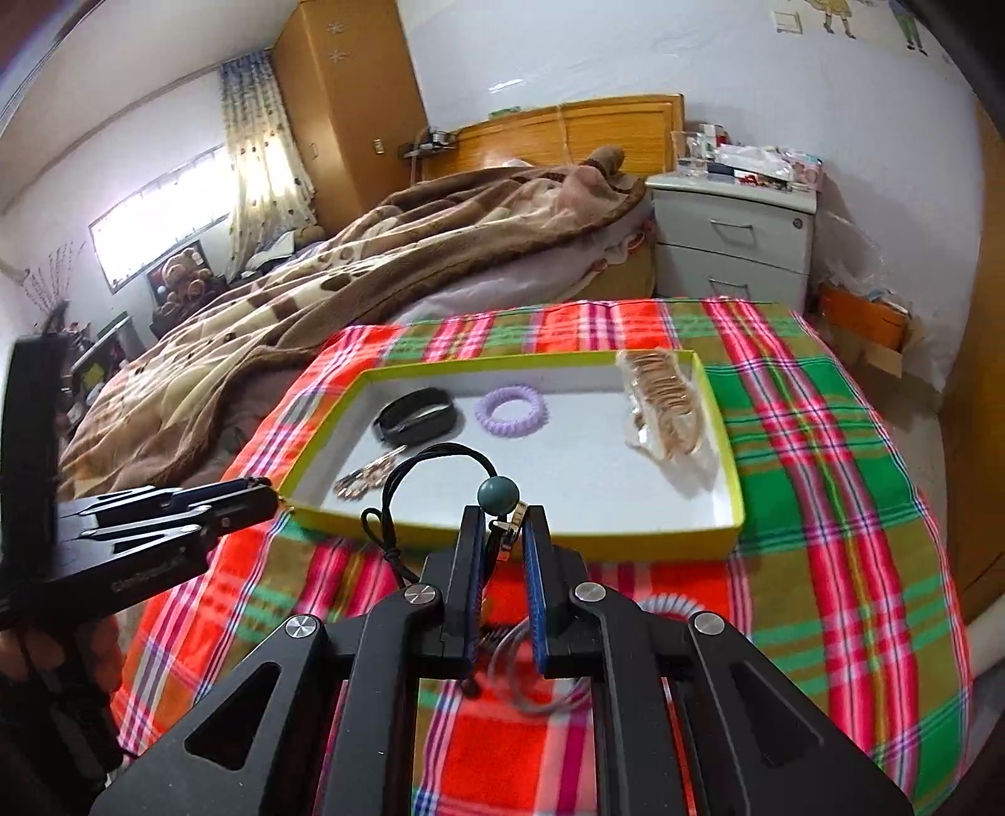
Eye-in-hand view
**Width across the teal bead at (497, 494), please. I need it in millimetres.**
13 mm.

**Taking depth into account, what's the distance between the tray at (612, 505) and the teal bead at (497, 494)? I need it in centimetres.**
11.7 cm.

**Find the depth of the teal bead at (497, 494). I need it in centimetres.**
11.7 cm.

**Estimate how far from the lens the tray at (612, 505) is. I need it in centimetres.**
21.1 cm.

